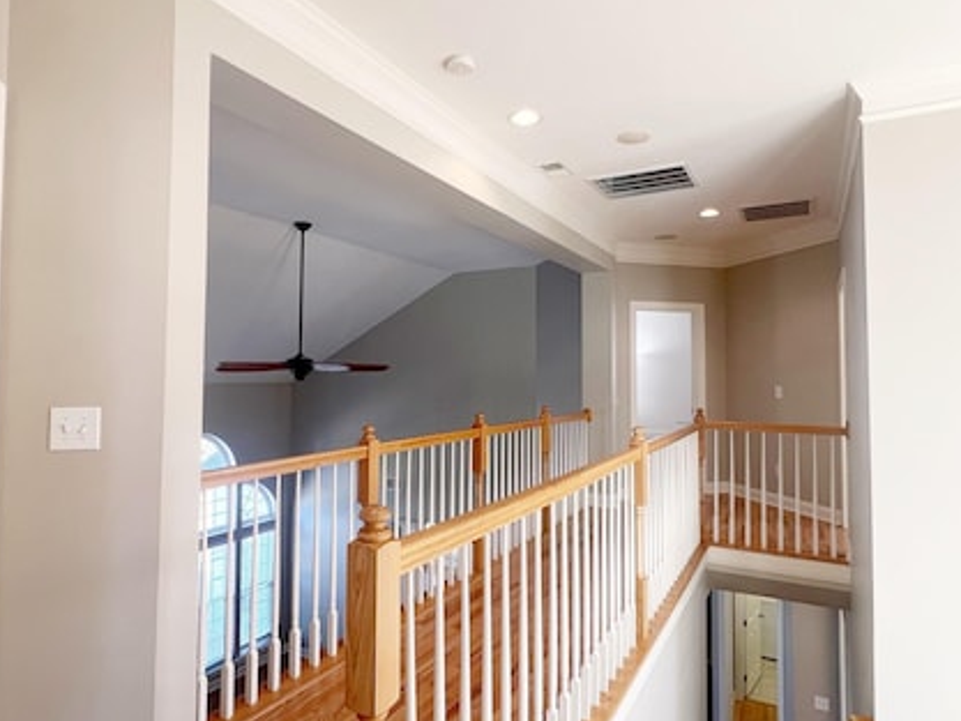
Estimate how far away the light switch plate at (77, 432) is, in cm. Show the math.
Edges: (47, 429), (101, 429)
Real size: about 14.2 cm
Size in pixels = 101 - 47 = 54 px
Focal length: about 590 px
Depth = focal length * real size / size in pixels = 590 * 14.2 / 54 = 155.1 cm
